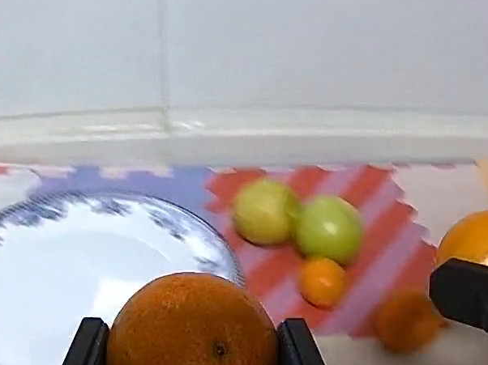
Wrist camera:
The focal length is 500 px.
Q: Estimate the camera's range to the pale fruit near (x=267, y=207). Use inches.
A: 13.7 inches
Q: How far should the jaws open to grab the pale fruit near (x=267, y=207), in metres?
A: 0.046 metres
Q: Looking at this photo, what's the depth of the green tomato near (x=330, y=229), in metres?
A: 0.328 metres
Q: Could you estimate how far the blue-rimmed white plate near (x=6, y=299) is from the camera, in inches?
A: 12.6 inches
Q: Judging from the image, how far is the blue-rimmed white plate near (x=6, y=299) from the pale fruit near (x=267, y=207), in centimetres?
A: 19.3 centimetres
